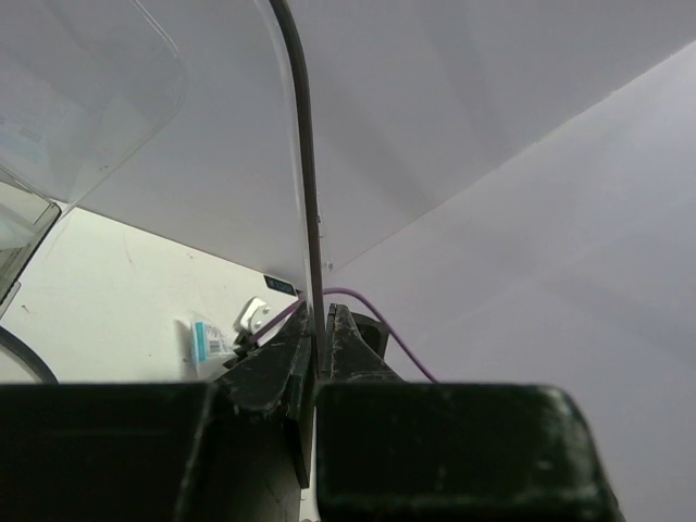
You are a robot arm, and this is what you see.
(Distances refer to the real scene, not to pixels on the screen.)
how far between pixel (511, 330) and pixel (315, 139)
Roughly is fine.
51 centimetres

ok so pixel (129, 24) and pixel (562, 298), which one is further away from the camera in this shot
pixel (562, 298)

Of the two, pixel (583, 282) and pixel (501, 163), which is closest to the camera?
pixel (583, 282)

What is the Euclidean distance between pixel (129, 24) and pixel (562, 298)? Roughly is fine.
78 centimetres

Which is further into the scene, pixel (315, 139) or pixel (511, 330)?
pixel (511, 330)

